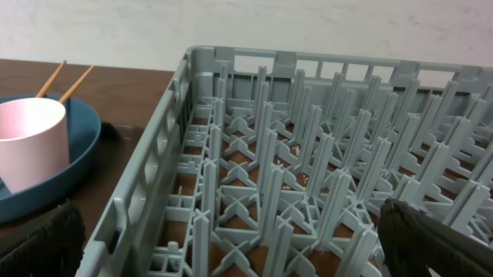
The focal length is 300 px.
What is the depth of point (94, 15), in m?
0.570
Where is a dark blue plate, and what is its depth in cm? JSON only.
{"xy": [1, 207], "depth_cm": 24.9}
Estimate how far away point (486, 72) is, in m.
0.451
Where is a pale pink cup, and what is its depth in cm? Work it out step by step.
Pixel: (18, 129)
Edges: (9, 102), (47, 179)
Apparent size = √((47 − 9)² + (179 − 102)²) = 86 px
Physical size ≈ 8.8 cm
Distance from the camera = focal length × physical size ÷ apparent size = 300 × 8.8 ÷ 86 = 30.7 cm
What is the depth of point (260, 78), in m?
0.456
